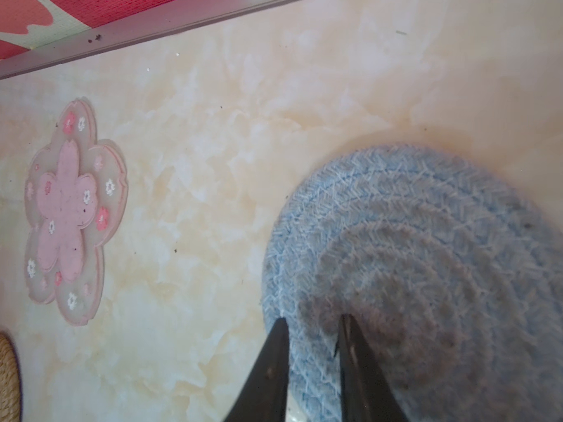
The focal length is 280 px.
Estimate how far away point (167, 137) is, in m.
0.164
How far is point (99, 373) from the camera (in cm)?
17.8
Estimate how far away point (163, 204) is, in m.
0.161
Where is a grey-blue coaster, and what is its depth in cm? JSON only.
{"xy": [406, 242], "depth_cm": 9.0}
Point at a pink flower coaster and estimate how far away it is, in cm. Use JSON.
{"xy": [76, 183], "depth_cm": 20.7}
